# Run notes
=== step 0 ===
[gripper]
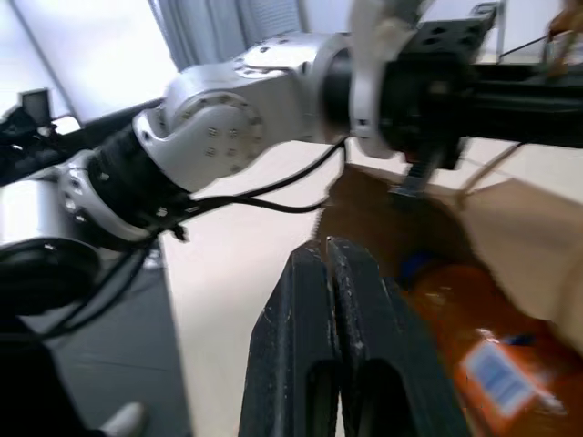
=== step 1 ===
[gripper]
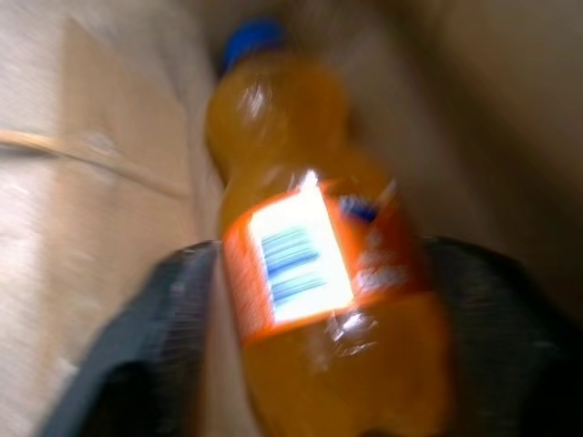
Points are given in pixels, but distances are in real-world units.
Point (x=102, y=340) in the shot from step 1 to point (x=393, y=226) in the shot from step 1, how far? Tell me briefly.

They're about 2.7 inches apart.

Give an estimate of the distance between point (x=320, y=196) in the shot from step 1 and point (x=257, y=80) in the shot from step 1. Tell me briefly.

It's about 2.0 inches.

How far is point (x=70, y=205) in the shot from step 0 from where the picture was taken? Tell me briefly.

Roughly 8.7 inches from the viewpoint.

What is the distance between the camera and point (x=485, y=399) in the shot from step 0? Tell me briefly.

Roughly 7.2 inches from the viewpoint.

